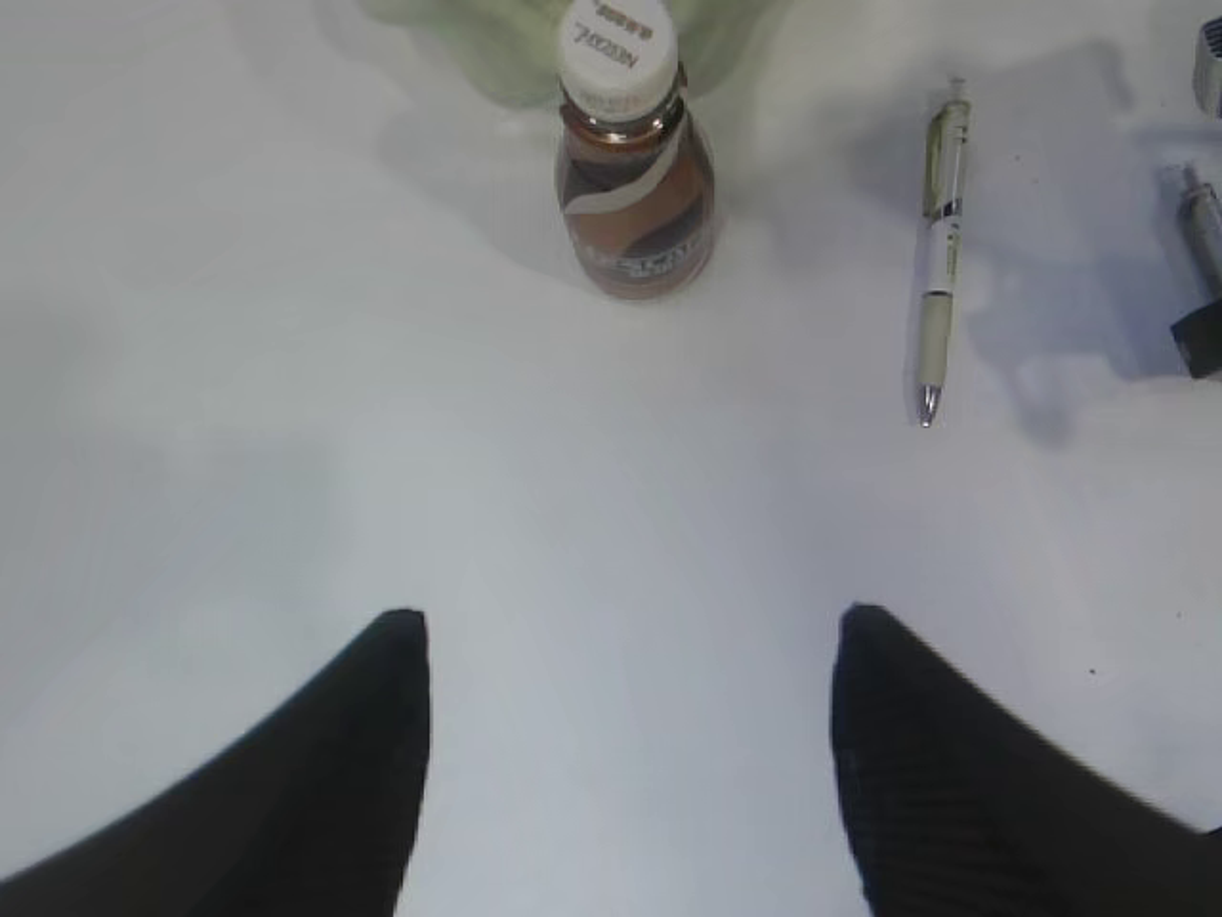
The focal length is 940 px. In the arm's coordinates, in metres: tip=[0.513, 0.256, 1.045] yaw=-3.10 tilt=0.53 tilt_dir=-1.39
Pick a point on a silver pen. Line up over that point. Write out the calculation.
Silver pen: pixel (948, 132)
Spot straight below the gripper: (671, 605)
Error right in the picture ≈ 0.115 m
Error up in the picture ≈ 0.196 m
Picture right, in the arm's axes = (cos(yaw), sin(yaw)) = (cos(-3.10), sin(-3.10)) = (-0.999, -0.042)
Picture up, in the arm's axes = (-sin(yaw), cos(yaw)) = (0.042, -0.999)
Move = error right × picture right + error up × picture up = 0.115 × (-0.999, -0.042) + 0.196 × (0.042, -0.999) = (-0.107, -0.201) m
New position = tip + move = (0.513, 0.256) + (-0.107, -0.201) = (0.406, 0.055) m
Length of the move = √((-0.107)² + (-0.201)²) = 0.228 m
Already lined up (within 0.02 m)? 0.228 ≥ 0.02, so no
